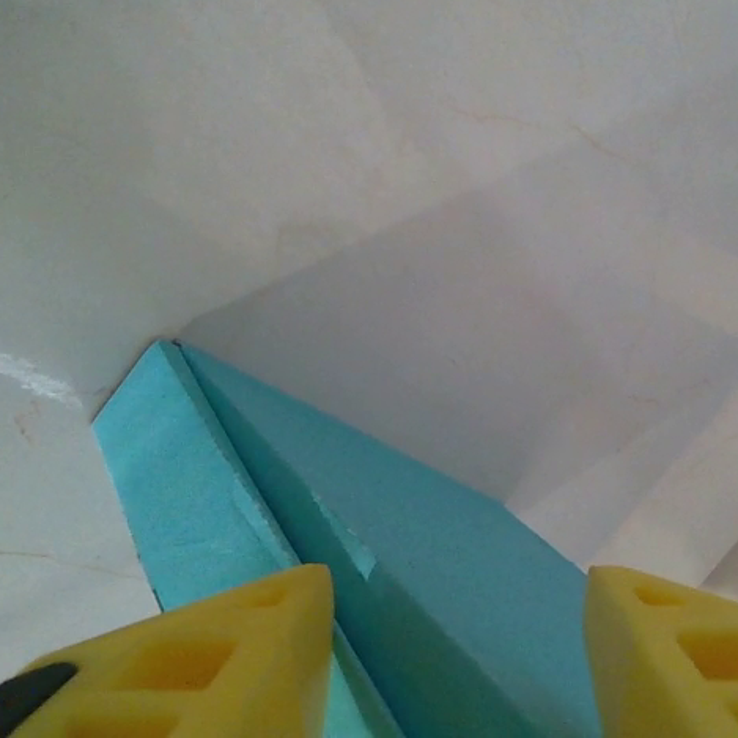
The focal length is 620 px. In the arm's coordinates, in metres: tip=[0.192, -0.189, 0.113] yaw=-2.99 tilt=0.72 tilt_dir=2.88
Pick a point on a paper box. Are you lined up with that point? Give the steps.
Paper box: at (413, 581)
Where the gripper would land if lowered vertically: (455, 589)
Offset right in the picture ≈ -0.002 m
Offset up in the picture ≈ -0.007 m
Picture right, in the arm's axes = (cos(yaw), sin(yaw)) = (cos(-2.99), sin(-2.99)) = (-0.989, -0.151)
Picture up, in the arm's axes = (-sin(yaw), cos(yaw)) = (0.151, -0.989)
Move = offset right × picture right + offset up × picture up = -0.002 × (-0.989, -0.151) + (-0.007) × (0.151, -0.989) = (0.001, 0.007) m
New position = tip + move = (0.192, -0.189) + (0.001, 0.007) = (0.193, -0.182) m
Distance to move = √(0.001² + 0.007²) = 0.007 m
Lined up (within 0.02 m)? 0.007 < 0.02, so yes
